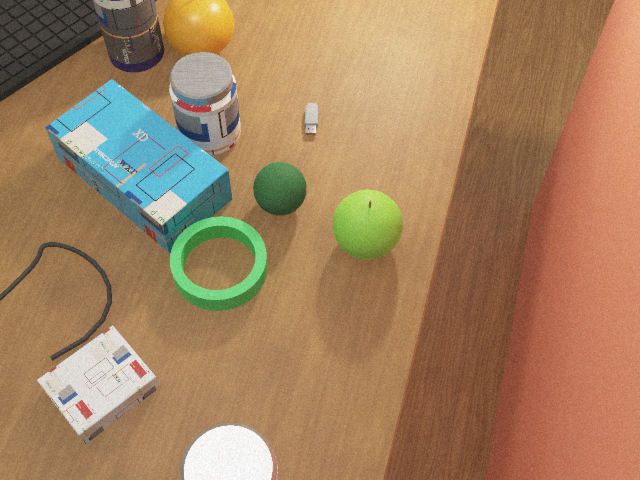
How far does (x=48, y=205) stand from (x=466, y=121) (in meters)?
0.480

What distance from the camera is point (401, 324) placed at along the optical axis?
857 mm

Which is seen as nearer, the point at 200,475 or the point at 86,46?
the point at 200,475

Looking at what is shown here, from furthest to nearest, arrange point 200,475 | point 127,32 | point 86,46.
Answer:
point 86,46
point 127,32
point 200,475

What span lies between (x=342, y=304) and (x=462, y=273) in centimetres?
79.0

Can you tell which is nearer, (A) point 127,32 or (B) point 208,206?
(B) point 208,206

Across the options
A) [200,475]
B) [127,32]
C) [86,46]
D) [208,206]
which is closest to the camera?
[200,475]

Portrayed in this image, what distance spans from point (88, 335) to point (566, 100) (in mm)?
1317

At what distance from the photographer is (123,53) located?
1001mm

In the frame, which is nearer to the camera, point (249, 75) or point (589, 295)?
point (589, 295)

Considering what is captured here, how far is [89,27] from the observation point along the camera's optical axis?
104.7 cm

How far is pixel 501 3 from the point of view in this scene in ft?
6.549

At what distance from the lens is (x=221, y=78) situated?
89.2 cm

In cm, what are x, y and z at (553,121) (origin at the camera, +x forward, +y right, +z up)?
(181.3, 49.5, 25.1)

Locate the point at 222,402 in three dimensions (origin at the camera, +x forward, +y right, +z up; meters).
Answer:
(0.812, -0.093, -0.154)

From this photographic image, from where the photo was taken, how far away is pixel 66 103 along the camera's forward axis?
1002 millimetres

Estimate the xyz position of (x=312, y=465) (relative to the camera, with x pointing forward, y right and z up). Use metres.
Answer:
(0.782, -0.007, -0.206)

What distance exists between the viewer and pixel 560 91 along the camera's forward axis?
185.7 centimetres

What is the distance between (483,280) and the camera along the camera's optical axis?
1611 millimetres

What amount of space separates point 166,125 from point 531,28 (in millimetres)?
1277

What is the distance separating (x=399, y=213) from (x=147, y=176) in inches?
10.28

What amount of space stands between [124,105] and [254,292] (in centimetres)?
25.5

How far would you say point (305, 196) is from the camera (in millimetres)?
906
